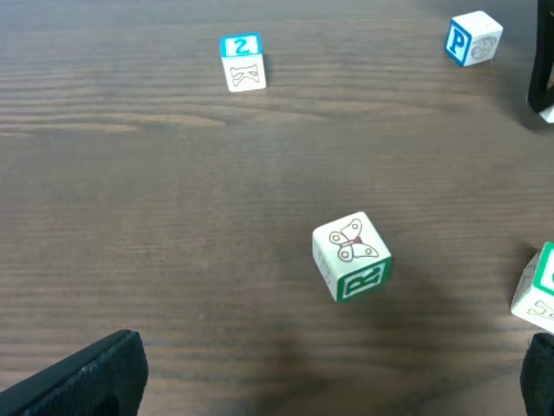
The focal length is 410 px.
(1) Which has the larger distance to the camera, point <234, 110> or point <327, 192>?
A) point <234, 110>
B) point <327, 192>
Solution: A
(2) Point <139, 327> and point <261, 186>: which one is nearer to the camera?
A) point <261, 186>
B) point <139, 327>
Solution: B
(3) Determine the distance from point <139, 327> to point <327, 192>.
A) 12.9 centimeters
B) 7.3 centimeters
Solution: A
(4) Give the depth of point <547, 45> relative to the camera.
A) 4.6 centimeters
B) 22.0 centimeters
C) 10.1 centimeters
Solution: B
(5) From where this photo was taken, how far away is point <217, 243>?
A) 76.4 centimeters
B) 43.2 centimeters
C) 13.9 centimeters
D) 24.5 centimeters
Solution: D
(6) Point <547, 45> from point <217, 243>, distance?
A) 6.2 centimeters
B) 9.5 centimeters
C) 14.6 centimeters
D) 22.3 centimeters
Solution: D
